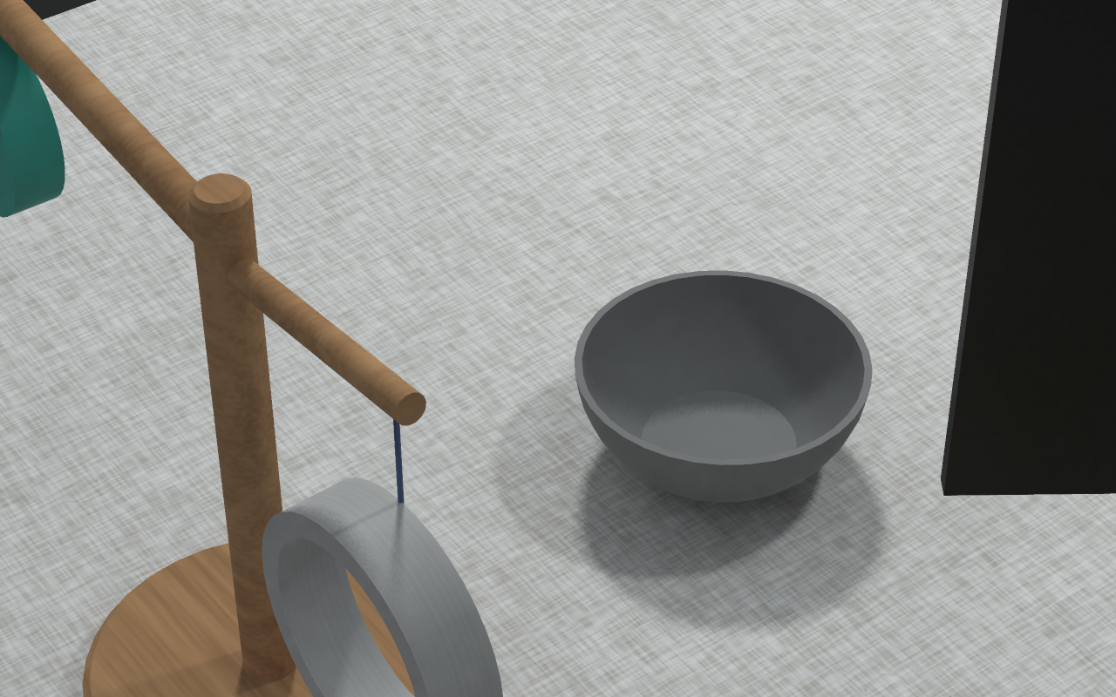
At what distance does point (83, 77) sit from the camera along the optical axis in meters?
0.846

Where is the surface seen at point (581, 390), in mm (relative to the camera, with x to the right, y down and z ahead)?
(9, 16, 986)

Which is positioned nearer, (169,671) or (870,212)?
(169,671)

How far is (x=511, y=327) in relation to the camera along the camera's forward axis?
3.562ft

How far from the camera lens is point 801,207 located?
1.148m

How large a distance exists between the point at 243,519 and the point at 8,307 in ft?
0.896

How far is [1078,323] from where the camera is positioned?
802mm

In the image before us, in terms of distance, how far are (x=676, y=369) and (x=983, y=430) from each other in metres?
0.234

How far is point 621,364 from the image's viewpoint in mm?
1033

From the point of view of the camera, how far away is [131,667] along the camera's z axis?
0.922 meters

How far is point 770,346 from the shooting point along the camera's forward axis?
1.045 m

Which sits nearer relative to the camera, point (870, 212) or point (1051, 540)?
point (1051, 540)

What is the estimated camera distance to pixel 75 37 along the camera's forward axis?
1.251 metres

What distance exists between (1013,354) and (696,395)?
252 mm

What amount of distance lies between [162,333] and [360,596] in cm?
19.0

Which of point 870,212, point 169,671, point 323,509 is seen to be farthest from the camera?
point 870,212

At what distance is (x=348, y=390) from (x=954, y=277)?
0.264 metres

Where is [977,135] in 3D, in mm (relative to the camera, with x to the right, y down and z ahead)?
(191, -97, 1189)

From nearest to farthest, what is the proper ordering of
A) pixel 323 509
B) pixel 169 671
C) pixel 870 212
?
pixel 323 509 → pixel 169 671 → pixel 870 212

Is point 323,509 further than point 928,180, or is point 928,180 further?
point 928,180

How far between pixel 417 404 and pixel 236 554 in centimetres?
16.6

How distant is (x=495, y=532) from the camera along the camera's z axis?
39.09 inches

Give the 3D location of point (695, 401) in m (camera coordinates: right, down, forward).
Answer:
(0.055, 0.021, 1.043)
